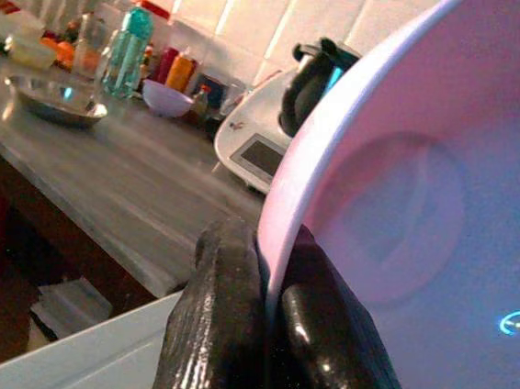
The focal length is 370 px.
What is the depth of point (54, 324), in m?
0.863
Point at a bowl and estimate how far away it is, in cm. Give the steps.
Position in the image: (163, 100)
Opposite edges: (143, 92), (186, 111)
Size in pixels = √((186 - 143)² + (111 - 92)²) = 47 px
True size ≈ 11.6 cm
Depth = focal length · true size / size in pixels = 370 · 11.6 / 47 = 91.3 cm
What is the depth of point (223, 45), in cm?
108.1
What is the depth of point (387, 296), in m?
0.136
